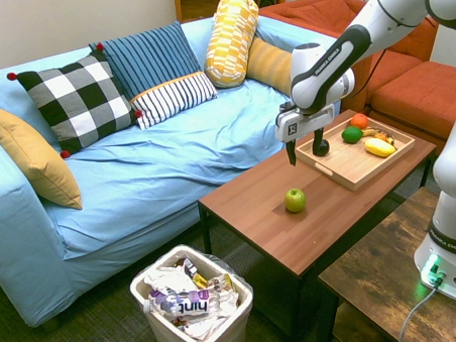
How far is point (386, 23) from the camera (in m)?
0.805
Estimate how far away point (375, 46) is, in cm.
83.9
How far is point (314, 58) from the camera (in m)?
1.015
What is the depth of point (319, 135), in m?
1.205
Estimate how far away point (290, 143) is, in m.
1.147
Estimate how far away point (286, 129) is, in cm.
109.5
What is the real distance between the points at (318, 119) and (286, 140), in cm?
12.4
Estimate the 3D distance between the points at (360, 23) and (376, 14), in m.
0.036
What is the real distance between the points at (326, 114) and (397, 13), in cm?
43.5
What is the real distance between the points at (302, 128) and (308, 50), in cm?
22.4
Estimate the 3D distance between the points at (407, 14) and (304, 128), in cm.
44.7
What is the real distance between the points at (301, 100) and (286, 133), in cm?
17.1
